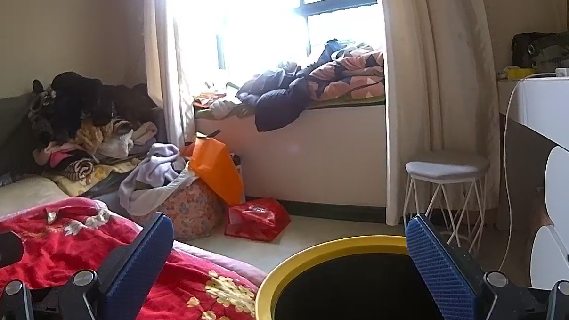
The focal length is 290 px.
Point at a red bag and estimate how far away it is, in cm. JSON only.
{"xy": [257, 219], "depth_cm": 152.3}
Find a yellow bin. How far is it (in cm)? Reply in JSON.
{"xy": [338, 300], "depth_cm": 38.2}
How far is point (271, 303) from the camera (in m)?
0.29
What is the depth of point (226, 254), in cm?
136.8
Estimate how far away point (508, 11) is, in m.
0.95
